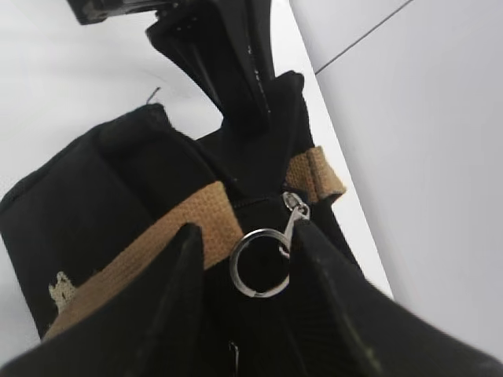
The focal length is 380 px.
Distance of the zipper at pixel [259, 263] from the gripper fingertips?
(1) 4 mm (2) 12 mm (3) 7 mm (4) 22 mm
(4) 22 mm
